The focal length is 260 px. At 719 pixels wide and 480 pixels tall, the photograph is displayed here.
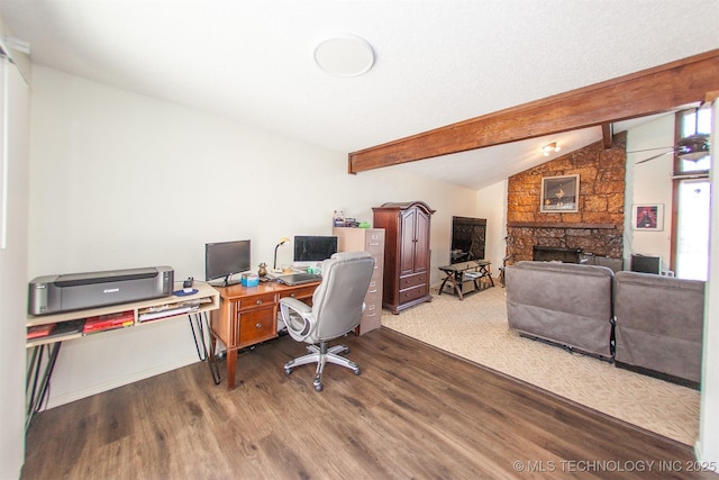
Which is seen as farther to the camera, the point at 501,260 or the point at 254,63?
the point at 501,260

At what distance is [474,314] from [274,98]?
3.80 metres

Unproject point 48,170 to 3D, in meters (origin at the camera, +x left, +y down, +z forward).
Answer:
(2.15, -0.48, 1.79)

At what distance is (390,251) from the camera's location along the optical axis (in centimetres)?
392

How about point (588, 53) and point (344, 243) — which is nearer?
point (588, 53)

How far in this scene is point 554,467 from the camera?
1468 mm

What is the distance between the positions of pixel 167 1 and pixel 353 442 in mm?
2574

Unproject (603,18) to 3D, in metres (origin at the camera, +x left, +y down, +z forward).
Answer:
(-1.23, -1.11, 1.29)

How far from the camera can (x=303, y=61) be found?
1669 mm

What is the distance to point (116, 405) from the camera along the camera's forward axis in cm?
187

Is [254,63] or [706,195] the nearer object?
[254,63]

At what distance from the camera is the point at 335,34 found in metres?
1.43

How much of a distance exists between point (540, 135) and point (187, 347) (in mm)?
3645

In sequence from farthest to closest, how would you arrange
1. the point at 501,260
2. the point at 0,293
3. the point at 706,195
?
the point at 501,260 > the point at 706,195 > the point at 0,293

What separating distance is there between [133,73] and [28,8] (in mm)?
548

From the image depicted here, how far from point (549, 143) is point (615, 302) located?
366cm

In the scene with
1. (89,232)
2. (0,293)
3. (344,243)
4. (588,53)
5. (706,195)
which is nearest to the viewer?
(0,293)

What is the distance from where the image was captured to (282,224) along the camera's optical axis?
3.07 metres

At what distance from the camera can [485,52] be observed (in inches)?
60.7

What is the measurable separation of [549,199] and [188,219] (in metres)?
7.06

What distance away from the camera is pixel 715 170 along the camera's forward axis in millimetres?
1453

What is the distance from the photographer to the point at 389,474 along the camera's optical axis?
4.58 ft

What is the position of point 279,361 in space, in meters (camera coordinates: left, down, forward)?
(0.78, 1.18, 2.50)
